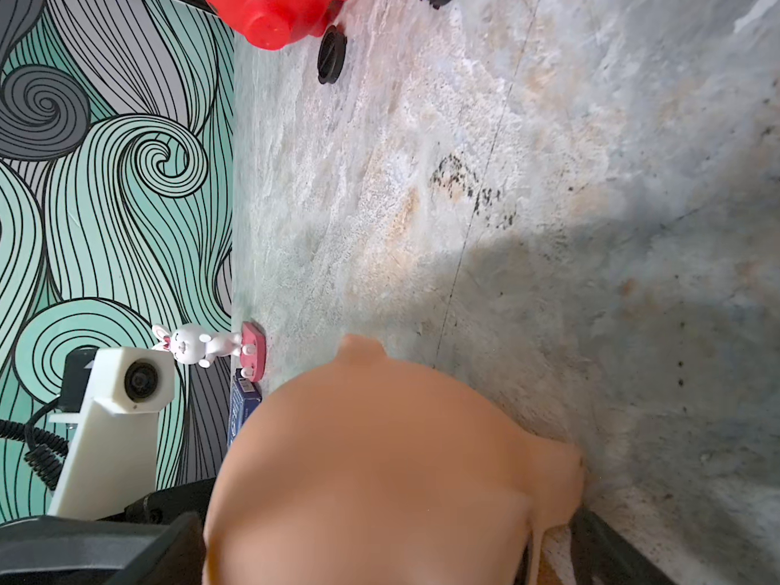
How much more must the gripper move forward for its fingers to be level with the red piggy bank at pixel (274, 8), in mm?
around 235 mm
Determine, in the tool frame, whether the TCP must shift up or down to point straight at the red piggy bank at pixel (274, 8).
up
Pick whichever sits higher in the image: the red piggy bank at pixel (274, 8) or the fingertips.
the red piggy bank at pixel (274, 8)
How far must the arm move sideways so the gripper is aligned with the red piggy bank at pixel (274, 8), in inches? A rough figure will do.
left 3 in
